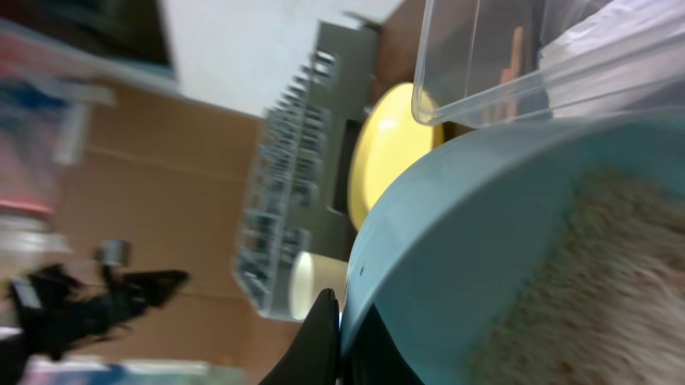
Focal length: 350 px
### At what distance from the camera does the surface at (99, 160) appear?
roughly 997 mm

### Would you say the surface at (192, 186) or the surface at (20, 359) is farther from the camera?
the surface at (192, 186)

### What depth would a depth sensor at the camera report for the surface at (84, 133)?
roughly 989 mm

